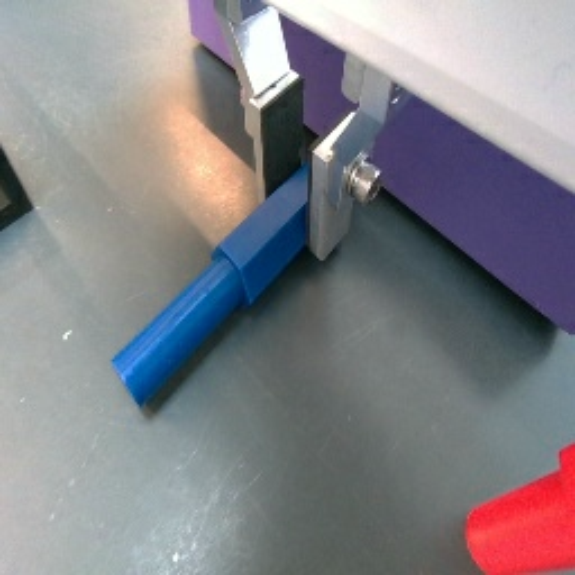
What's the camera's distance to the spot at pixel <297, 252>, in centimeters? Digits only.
14.6

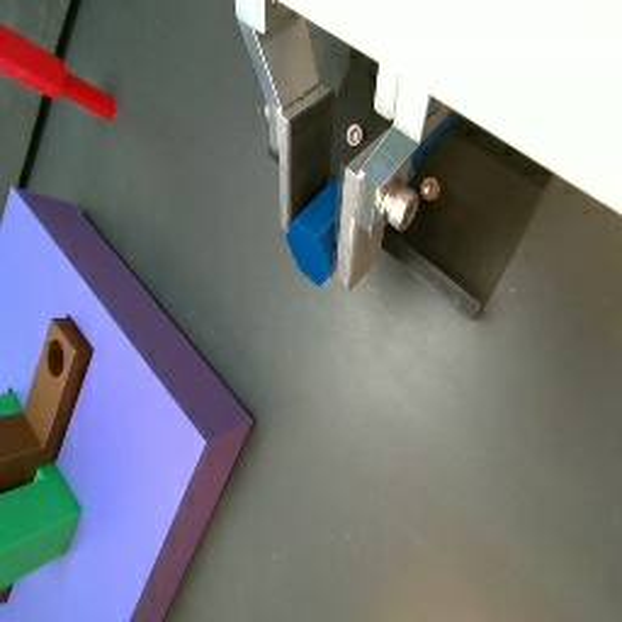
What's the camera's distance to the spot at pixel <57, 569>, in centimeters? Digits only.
26.7

